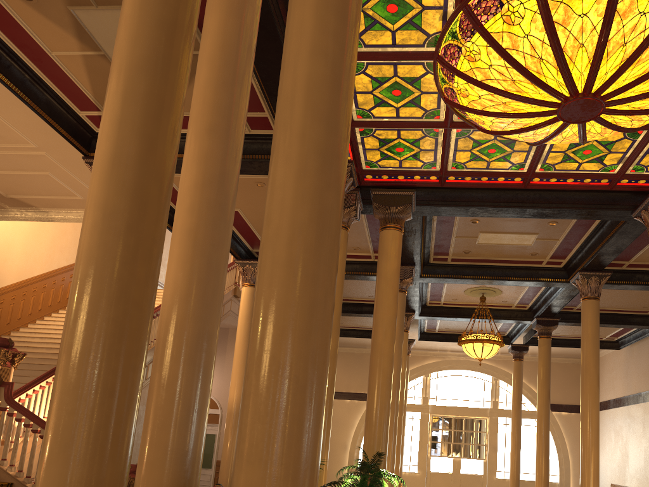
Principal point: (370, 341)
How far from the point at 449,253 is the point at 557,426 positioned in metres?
13.9

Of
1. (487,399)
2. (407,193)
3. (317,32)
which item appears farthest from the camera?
(487,399)

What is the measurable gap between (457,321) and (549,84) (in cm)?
1255

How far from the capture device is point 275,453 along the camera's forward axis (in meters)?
2.12

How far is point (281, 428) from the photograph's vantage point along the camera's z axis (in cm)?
213

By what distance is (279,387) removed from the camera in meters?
2.16

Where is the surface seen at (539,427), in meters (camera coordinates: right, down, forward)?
(4.64, 2.29, 14.77)

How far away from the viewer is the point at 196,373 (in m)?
3.12

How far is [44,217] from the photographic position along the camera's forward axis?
36.1 ft

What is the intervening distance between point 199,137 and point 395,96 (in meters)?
3.74

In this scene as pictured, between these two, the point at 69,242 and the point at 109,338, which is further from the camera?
the point at 69,242

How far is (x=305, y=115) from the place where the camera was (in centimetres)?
237

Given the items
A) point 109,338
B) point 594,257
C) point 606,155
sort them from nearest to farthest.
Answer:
1. point 109,338
2. point 606,155
3. point 594,257

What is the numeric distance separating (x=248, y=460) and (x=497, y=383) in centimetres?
2225

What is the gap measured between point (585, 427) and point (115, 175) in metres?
10.2

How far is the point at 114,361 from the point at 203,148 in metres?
1.62

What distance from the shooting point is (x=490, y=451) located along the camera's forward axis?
23.0 m

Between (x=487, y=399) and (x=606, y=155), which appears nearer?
(x=606, y=155)

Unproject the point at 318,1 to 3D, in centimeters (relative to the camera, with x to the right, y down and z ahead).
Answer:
(-24, -153, 247)

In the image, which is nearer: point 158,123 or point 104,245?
point 104,245

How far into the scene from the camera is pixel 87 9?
543cm

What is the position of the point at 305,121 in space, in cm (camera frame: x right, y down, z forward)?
(-28, -95, 237)

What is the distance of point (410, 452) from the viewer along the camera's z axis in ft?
76.5
